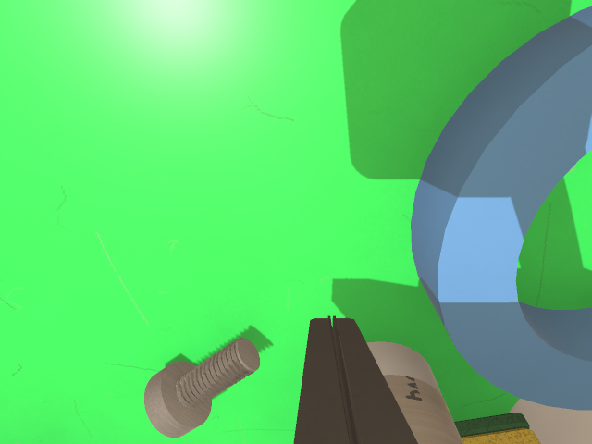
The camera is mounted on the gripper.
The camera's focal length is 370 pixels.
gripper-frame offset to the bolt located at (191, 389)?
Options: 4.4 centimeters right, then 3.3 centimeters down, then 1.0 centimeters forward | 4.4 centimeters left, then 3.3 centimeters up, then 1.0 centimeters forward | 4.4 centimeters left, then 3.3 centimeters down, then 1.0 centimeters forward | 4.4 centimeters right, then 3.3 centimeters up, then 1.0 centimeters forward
4.4 centimeters left, then 3.3 centimeters down, then 1.0 centimeters forward
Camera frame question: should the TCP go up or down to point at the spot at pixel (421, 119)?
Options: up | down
up
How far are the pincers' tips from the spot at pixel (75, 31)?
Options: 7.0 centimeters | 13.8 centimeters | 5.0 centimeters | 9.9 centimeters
9.9 centimeters
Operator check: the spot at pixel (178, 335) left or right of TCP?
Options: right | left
left
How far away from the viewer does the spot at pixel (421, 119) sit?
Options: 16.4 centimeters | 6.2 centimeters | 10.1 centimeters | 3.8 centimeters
10.1 centimeters
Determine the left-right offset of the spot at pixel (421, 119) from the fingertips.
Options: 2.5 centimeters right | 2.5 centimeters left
2.5 centimeters right
